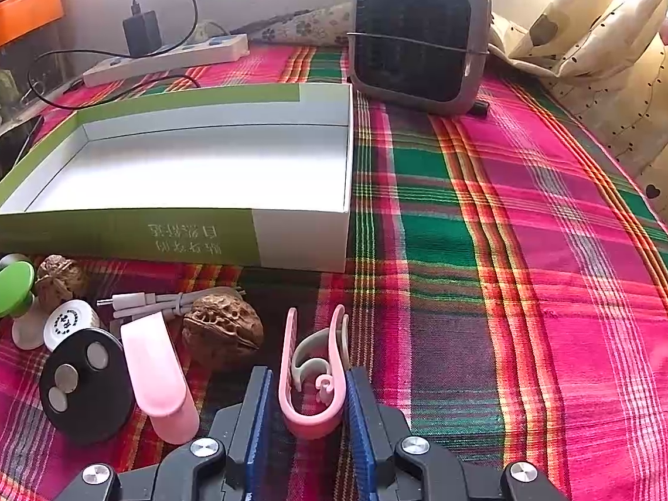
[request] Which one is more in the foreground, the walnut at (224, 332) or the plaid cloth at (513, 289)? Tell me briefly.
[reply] The walnut, I think.
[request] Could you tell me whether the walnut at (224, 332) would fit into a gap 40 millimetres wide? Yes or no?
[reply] yes
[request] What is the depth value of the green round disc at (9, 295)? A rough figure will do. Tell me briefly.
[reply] It's roughly 124 millimetres from the lens.
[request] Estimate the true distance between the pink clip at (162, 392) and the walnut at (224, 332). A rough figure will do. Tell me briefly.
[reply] Best guess: 30 millimetres.
